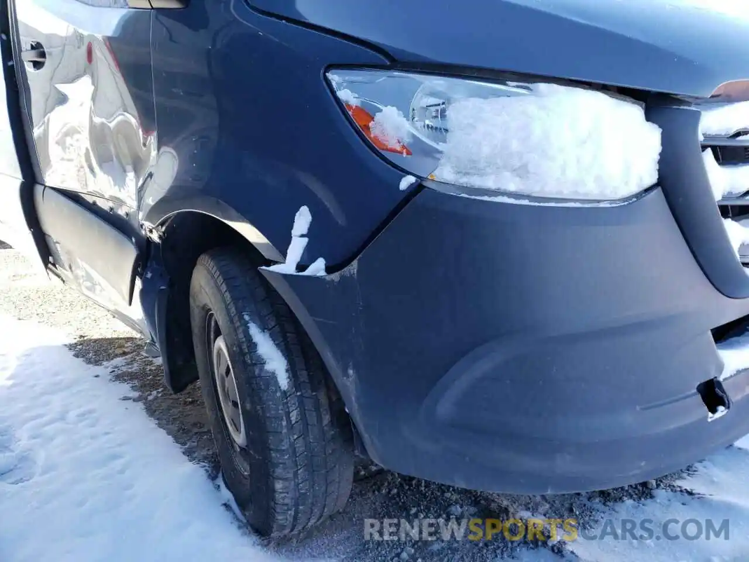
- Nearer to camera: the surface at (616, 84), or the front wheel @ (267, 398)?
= surface at (616, 84)
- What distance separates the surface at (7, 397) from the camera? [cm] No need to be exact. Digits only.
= 318
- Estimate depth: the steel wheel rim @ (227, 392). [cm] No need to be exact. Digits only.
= 245
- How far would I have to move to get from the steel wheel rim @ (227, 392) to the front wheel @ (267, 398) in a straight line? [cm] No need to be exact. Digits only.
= 30
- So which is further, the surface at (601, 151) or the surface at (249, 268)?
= surface at (249, 268)
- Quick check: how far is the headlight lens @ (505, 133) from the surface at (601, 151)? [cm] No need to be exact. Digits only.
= 19
